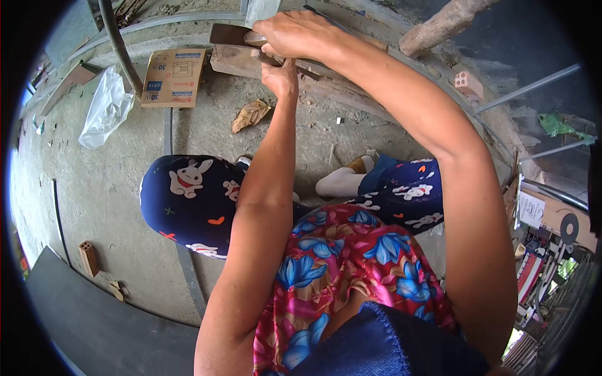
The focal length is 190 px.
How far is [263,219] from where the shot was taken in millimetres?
241

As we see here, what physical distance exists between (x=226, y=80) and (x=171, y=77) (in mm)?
176

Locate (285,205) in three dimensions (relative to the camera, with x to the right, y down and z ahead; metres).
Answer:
(-0.032, 0.023, 0.279)

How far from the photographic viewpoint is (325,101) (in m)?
0.581

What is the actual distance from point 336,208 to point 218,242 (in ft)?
0.734

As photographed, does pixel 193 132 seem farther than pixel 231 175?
Yes

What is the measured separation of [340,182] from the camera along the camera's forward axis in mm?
552

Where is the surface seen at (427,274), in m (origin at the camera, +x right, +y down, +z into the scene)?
(0.137, 0.097, 0.174)

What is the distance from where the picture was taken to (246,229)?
22.8 centimetres

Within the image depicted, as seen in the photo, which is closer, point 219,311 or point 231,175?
point 219,311

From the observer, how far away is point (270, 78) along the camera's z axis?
1.109ft

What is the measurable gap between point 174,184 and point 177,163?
3.0cm

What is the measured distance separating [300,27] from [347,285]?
1.002 feet

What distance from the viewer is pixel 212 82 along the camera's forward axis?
1.553ft

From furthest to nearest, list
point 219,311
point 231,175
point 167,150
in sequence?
1. point 167,150
2. point 231,175
3. point 219,311

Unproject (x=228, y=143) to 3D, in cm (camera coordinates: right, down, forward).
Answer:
(-23.8, -13.7, 54.4)

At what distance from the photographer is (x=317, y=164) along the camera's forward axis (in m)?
0.628

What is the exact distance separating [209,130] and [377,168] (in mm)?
503

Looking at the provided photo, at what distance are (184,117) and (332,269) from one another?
587mm

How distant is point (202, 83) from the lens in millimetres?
468

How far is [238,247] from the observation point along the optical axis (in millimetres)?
210

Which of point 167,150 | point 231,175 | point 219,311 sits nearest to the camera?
point 219,311
